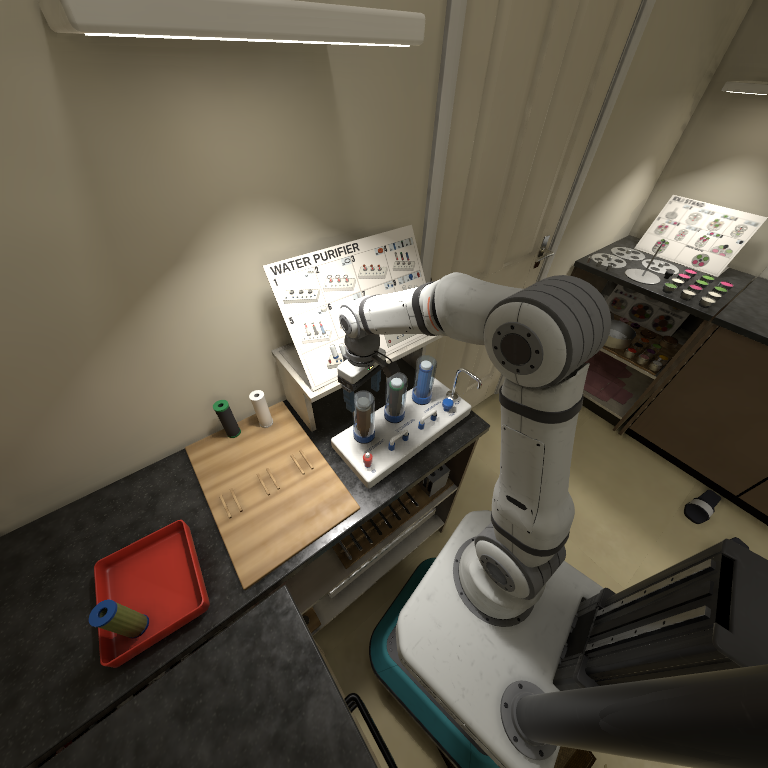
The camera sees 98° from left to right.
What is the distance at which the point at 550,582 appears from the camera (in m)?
0.68

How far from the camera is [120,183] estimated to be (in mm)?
547

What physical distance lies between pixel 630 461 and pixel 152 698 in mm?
2281

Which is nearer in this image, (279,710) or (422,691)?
(279,710)

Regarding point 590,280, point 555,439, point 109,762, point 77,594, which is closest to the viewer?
point 555,439

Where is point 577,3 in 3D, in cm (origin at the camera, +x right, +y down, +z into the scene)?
(51.7, -101.6, 89.3)

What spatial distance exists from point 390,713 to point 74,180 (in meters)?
1.70

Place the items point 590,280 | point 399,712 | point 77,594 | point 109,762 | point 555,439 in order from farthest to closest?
point 590,280
point 399,712
point 77,594
point 109,762
point 555,439

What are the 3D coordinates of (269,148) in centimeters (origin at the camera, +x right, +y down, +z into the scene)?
(-22.2, -45.6, 64.8)

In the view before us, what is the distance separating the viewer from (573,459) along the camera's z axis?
1.94m

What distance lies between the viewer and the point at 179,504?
0.81 metres

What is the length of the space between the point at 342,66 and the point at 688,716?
3.236ft

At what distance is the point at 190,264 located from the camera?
67.9 cm

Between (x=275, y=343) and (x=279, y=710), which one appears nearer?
(x=279, y=710)

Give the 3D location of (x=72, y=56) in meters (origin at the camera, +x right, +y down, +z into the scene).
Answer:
(-0.417, -0.438, 0.448)

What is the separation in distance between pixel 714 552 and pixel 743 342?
1.61 metres

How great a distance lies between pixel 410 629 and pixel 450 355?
3.860ft

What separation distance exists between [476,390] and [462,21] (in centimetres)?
161.8

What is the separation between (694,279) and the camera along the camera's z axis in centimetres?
170.7

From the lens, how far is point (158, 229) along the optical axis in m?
0.61

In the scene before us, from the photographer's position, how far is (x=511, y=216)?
1.26m

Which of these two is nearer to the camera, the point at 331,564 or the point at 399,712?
the point at 331,564

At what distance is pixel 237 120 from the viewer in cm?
59.3
